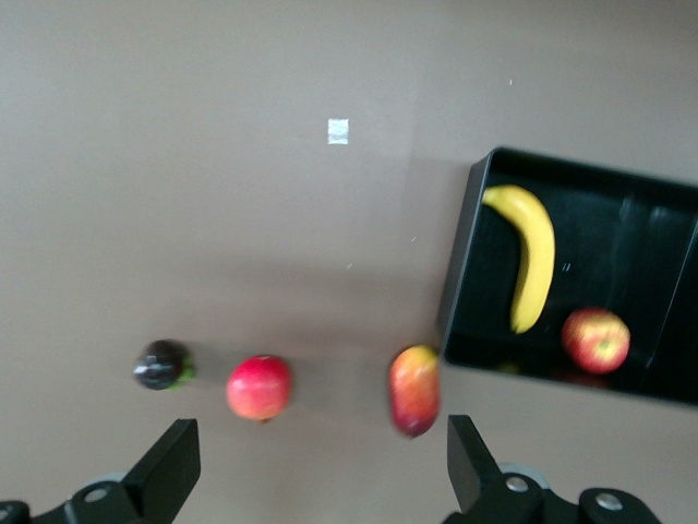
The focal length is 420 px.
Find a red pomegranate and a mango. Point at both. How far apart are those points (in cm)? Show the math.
Red pomegranate: pixel (259, 386), depth ≈ 51.4 cm
Mango: pixel (414, 389), depth ≈ 52.7 cm
Offset in the image plane ≈ 19.2 cm
Depth offset = 52.7 - 51.4 = 1.3 cm
Distance = sqrt(offset in the image plane^2 + depth offset^2) = sqrt(19.2^2 + 1.3^2) = 19.2 cm
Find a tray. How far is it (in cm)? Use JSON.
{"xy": [633, 251], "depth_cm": 54.3}
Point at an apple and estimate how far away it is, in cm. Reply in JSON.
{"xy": [597, 340], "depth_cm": 50.2}
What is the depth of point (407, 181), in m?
0.530
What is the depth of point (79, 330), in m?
0.571
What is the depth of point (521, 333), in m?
0.566
